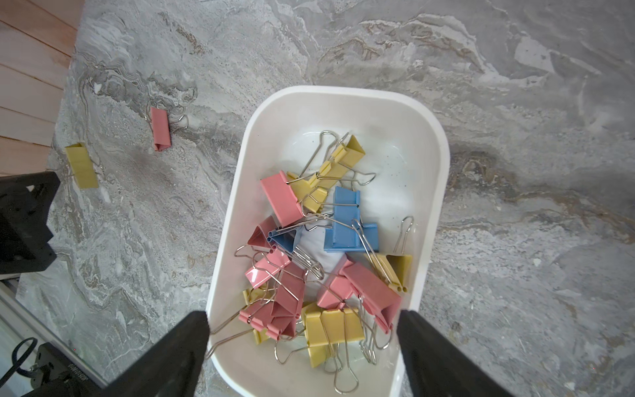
the pink clip at (278, 192) L/R of the gripper = Left
the yellow binder clip at (395, 263) offset from fingertips along pointing direction = 75 mm
sideways offset of the yellow binder clip at (395, 263) from fingertips = Right: 72 mm
